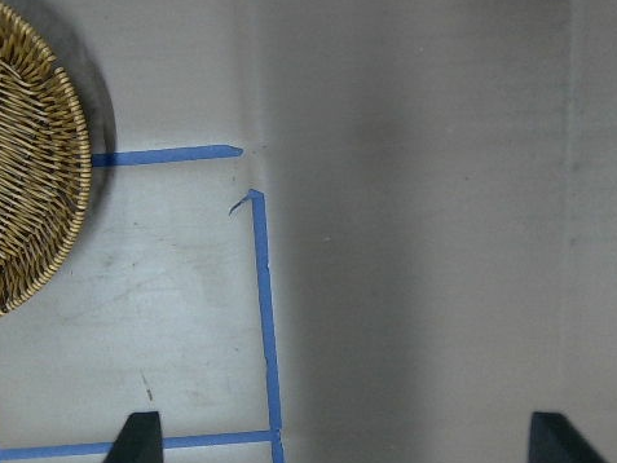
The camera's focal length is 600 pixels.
point (171, 7) distance from lens: 42.1cm
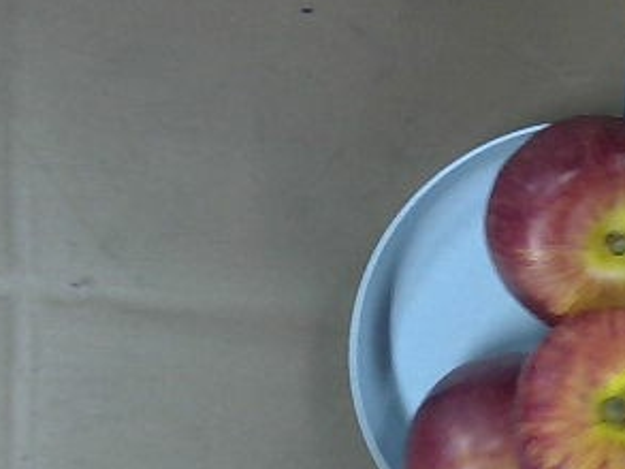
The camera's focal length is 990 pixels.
point (372, 259) distance from lens: 36.4cm
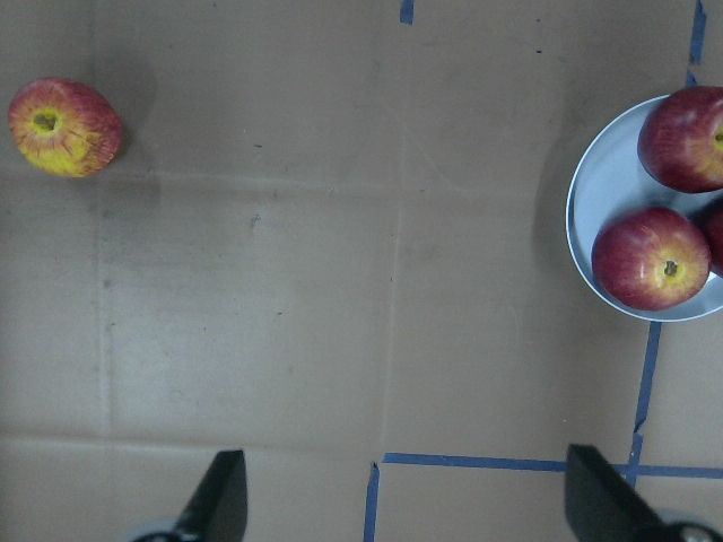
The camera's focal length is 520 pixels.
point (24, 18) distance from lens: 41.1cm
